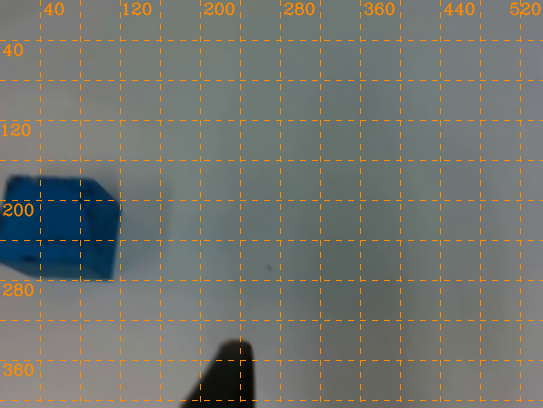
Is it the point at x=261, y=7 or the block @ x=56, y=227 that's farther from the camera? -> point at x=261, y=7
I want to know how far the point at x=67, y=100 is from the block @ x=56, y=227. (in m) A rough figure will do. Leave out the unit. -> 0.12
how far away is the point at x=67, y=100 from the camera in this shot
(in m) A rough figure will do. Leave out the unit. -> 0.40
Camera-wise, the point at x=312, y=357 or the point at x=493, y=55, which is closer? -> point at x=312, y=357
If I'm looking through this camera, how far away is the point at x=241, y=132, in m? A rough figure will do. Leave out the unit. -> 0.39
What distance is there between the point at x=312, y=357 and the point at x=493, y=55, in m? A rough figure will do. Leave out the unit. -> 0.24
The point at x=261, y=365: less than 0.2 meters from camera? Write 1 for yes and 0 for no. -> 0
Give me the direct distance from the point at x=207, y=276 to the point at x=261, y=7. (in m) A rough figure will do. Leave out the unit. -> 0.20
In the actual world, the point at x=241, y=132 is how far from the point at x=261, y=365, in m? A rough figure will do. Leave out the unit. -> 0.15
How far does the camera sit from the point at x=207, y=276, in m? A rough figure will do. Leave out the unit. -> 0.35
